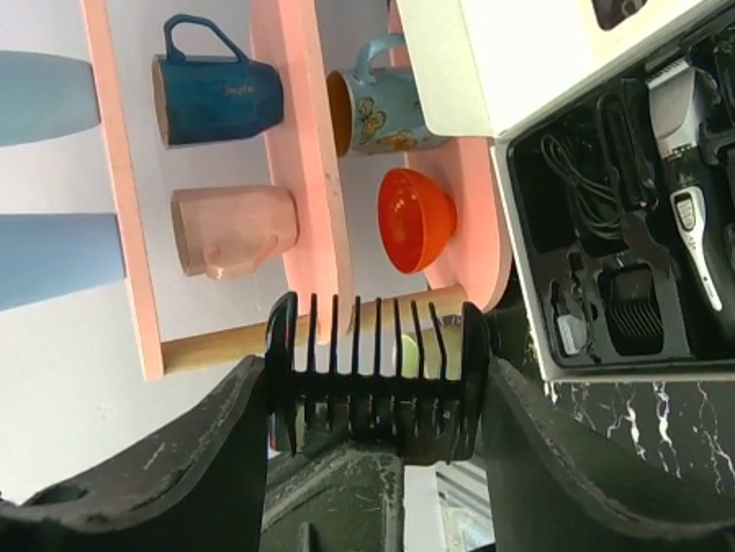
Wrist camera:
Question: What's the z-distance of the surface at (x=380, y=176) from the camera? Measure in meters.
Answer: 0.850 meters.

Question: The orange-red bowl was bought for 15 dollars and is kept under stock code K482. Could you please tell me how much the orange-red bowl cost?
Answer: 15 dollars

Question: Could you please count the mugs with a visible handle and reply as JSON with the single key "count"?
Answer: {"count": 3}

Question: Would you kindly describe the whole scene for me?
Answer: The view appears turned on its side, showing a pink shelf unit that holds several mugs and cups and a small bowl. Beside it, an open box with a black insert holds a clipper, a cable and other accessories on a dark surface with white streaks. A black comb-like piece is held between the gripper's jaws.

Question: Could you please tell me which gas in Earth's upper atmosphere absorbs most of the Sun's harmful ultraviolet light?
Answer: Ozone absorbs most of the Sun's harmful ultraviolet light.

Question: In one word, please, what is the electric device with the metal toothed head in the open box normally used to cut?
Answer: Hair

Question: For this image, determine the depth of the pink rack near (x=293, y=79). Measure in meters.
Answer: Roughly 0.589 meters.

